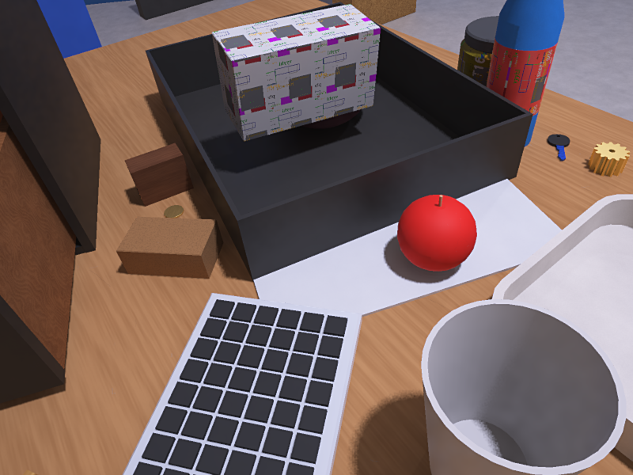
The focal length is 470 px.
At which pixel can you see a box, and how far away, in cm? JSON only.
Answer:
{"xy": [171, 247], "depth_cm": 42.0}

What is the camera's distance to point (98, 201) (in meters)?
0.531

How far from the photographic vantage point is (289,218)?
0.397 meters

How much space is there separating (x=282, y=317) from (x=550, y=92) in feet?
1.612

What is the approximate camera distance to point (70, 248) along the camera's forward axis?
0.451 metres

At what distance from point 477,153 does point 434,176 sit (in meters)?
0.049

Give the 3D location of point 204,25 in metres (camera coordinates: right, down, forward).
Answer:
(-0.215, -0.407, 0.905)

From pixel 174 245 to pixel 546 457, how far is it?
323mm

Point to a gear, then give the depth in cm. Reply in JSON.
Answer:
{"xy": [608, 159], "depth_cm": 47.9}

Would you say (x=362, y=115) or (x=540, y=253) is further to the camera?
(x=362, y=115)

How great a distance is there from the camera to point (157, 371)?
0.367 m

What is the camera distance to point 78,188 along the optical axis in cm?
47.3

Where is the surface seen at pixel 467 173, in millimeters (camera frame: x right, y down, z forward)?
(148, -63, 463)

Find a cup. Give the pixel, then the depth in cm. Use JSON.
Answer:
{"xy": [517, 393], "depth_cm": 28.5}

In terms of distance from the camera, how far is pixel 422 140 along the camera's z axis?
56.2cm

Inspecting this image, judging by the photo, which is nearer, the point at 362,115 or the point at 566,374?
the point at 566,374

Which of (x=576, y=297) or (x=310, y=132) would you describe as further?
(x=310, y=132)

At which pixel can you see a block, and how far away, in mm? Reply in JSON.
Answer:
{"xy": [160, 174], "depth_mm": 504}

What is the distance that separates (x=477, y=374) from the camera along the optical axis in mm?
287

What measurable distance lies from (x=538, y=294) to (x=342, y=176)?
0.235 meters

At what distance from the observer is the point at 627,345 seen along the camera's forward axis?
348mm
